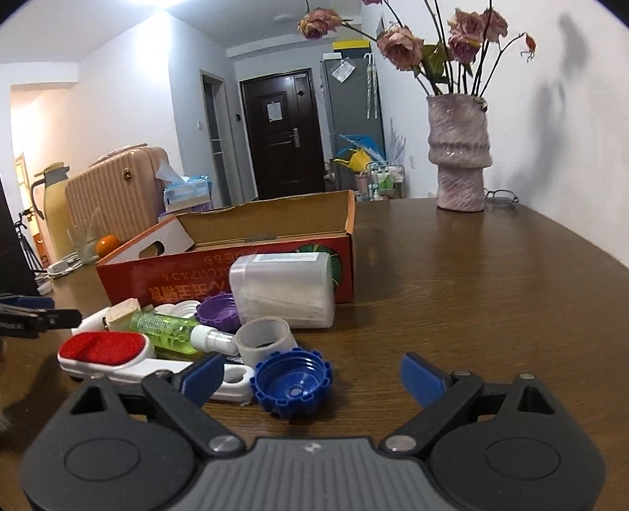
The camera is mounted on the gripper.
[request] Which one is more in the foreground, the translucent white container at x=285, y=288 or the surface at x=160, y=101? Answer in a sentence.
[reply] Comparing the translucent white container at x=285, y=288 with the surface at x=160, y=101, the nearer to the camera is the translucent white container at x=285, y=288.
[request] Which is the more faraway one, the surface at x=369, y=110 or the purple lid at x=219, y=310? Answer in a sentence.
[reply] Depth comparison of the surface at x=369, y=110 and the purple lid at x=219, y=310: the farther is the surface at x=369, y=110.
